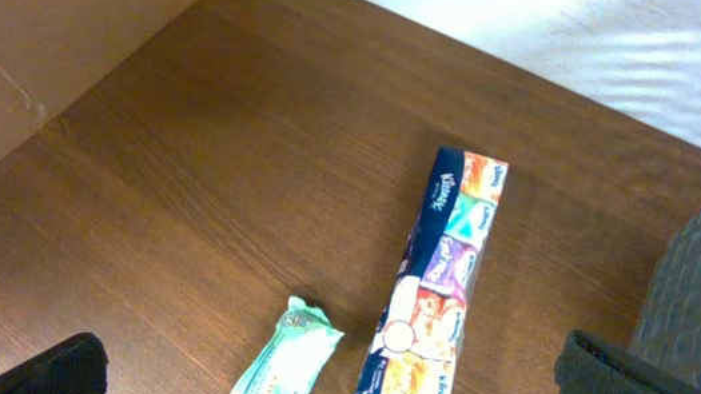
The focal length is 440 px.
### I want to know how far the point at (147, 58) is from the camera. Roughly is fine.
The distance from the camera to the point at (147, 58) is 610 mm.

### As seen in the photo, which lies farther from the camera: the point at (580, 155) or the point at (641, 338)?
Of the point at (580, 155) and the point at (641, 338), the one sitting further away is the point at (580, 155).

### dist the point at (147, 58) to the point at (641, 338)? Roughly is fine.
As the crow flies, the point at (147, 58) to the point at (641, 338) is 673 mm.

